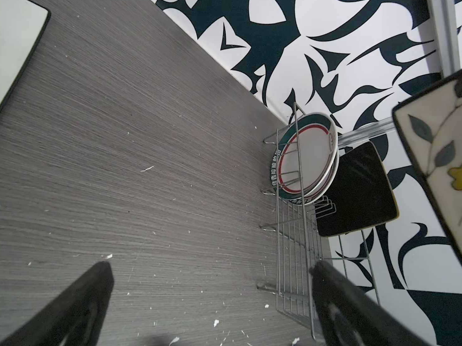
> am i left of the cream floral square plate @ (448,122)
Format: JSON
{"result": true}
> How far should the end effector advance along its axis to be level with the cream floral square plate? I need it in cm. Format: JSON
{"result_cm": 18.6}
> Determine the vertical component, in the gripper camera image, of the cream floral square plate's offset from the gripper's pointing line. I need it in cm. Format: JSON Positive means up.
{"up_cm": 0.5}
